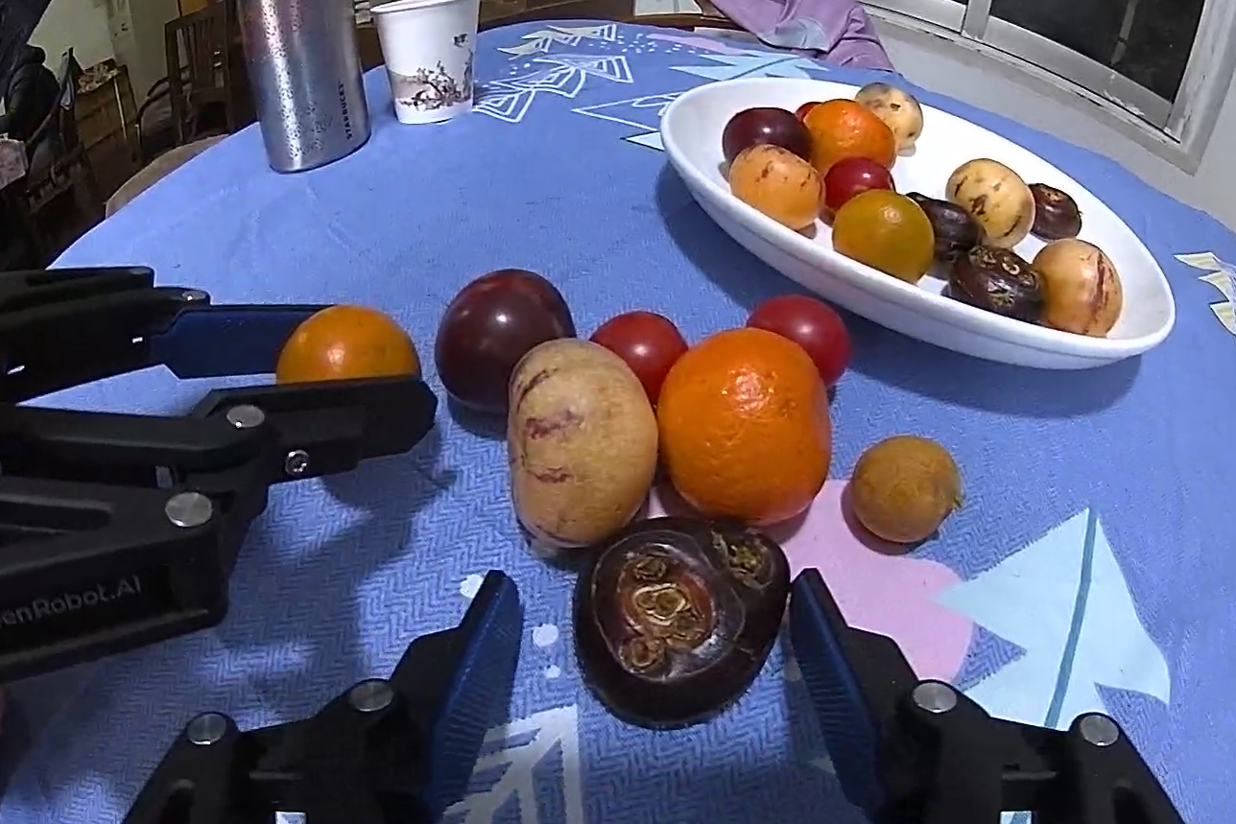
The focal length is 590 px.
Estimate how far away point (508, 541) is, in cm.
14.2
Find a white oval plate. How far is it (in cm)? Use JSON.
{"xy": [1124, 345], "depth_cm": 15.0}
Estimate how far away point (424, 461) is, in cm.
15.6
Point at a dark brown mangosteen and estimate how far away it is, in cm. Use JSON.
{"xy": [680, 624], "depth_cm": 11.0}
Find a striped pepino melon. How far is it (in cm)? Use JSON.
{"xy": [580, 440], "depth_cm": 11.2}
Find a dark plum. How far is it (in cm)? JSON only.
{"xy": [505, 337], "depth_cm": 14.2}
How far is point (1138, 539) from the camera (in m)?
0.148
